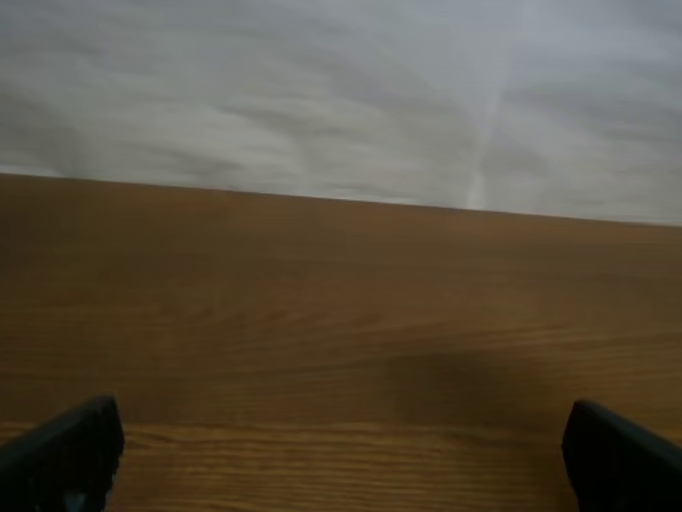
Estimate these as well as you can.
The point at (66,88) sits 54.8cm from the camera.
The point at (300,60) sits 55.3cm from the camera.
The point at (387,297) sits 44.9cm from the camera.
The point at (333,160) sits 61.8cm from the camera.
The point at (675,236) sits 67.1cm from the camera.
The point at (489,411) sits 33.7cm from the camera.
